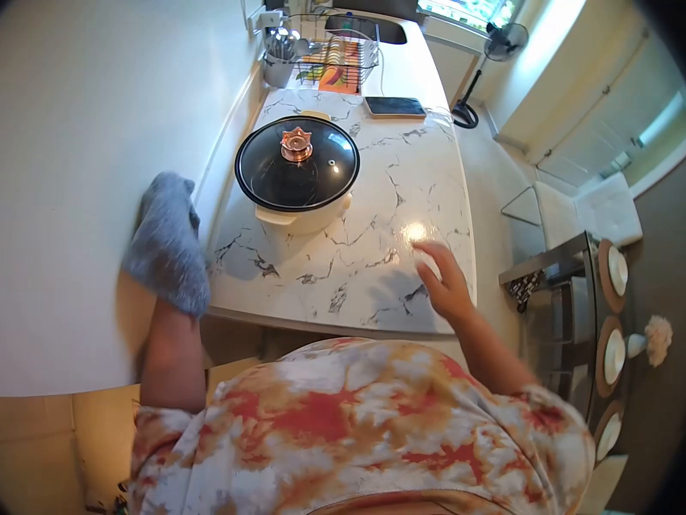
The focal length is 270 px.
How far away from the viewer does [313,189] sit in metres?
0.463

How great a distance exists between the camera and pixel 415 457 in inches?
5.99

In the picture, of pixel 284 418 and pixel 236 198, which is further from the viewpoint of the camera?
pixel 236 198

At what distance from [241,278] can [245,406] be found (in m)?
0.280

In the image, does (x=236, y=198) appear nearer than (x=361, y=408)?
No

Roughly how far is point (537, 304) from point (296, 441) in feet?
6.515

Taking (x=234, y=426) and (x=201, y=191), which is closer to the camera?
(x=234, y=426)

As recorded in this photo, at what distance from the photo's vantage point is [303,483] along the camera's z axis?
0.136 metres

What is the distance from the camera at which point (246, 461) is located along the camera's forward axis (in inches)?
5.99

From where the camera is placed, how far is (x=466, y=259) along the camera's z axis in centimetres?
51.8

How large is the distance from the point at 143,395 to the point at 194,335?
0.412 feet

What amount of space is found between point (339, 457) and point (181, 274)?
269 millimetres

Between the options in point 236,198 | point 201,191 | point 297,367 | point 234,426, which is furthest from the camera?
point 236,198

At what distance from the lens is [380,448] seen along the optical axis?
16.6 centimetres

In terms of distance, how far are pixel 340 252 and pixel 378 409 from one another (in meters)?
0.320

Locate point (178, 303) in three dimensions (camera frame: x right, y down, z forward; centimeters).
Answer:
(-20.7, 5.9, 28.4)

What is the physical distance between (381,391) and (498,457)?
13.1 centimetres

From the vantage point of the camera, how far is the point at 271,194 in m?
0.445

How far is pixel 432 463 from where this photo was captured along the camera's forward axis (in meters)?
0.144

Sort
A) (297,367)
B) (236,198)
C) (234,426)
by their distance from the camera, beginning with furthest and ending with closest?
(236,198), (297,367), (234,426)

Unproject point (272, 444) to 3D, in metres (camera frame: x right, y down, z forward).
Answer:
(-0.054, 0.154, 0.172)

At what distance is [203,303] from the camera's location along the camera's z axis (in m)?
0.316

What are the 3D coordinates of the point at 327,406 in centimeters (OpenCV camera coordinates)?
(-1.2, 13.4, 21.0)
